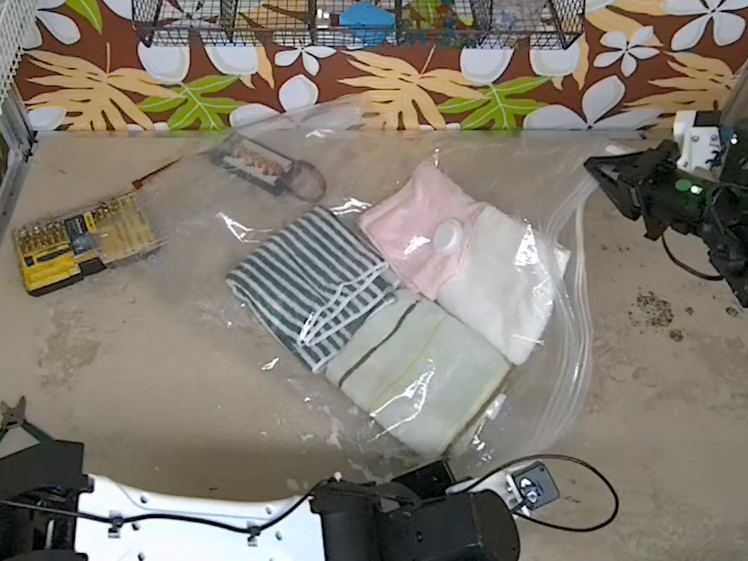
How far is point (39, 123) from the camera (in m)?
1.26
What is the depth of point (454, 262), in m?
1.00
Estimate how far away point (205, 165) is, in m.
1.19
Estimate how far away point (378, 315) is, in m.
0.98
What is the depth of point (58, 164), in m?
1.21
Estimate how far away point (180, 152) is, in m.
1.20
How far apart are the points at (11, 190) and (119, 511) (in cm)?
90.4
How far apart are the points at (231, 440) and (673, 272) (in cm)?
54.5
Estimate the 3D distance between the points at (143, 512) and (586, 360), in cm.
55.6
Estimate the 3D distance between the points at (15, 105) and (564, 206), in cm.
90.0
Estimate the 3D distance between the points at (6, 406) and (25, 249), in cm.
22.7
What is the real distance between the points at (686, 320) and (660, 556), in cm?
33.0
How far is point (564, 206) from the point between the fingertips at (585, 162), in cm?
6.4
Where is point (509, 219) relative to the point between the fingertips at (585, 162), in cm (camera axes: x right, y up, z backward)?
-7.0, -6.7, -7.6
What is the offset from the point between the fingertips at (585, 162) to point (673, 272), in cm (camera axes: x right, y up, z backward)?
4.8, -11.7, 11.7
